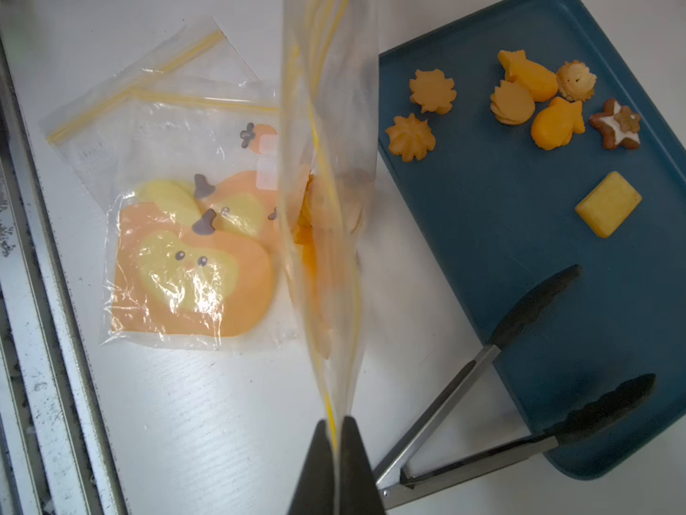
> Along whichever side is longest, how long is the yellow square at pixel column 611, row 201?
~5.5 cm.
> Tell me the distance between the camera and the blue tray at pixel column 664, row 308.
~28.2 cm.
